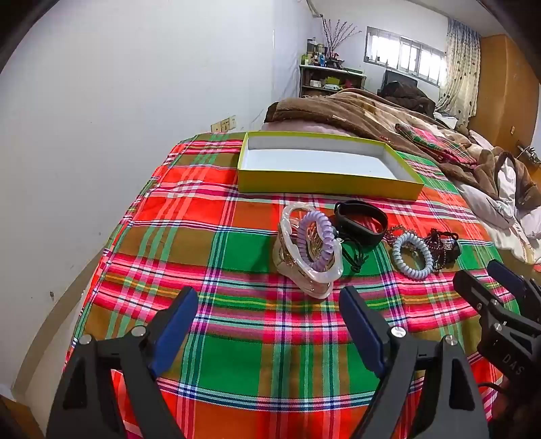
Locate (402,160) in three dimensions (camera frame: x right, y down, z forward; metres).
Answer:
(0.240, -0.128, 0.295)

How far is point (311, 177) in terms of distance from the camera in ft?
0.797

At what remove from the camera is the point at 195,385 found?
0.361ft

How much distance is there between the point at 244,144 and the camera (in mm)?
308

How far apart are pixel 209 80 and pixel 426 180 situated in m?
1.138

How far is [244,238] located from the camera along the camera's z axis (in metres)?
0.207

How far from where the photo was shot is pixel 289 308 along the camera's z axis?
6.26 inches

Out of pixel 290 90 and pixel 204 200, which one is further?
pixel 290 90

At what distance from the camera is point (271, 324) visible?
0.482ft

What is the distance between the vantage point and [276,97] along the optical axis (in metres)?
1.596

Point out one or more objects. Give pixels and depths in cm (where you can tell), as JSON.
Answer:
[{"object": "plaid cloth", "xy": [236, 331], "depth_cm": 14.2}, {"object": "white wall", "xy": [118, 102], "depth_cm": 52.8}, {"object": "empty yellow box", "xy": [325, 184], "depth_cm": 25.2}, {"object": "black band", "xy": [361, 223]}, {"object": "pale blue coil tie", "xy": [412, 255]}, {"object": "black cord", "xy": [355, 259]}]

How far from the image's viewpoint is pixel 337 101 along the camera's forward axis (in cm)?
63.8

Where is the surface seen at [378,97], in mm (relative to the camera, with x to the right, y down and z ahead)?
(946, -1147, 1299)

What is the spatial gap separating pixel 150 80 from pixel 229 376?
1008 mm

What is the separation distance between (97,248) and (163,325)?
93.2cm

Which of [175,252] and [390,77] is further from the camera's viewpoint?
[390,77]

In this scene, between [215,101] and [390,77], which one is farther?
[390,77]

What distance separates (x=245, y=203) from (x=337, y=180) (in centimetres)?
11.7
